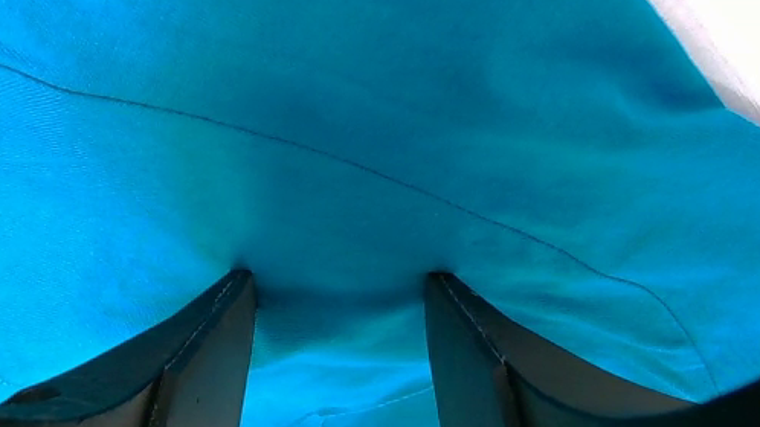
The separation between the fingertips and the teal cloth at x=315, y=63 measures 6.2 cm.
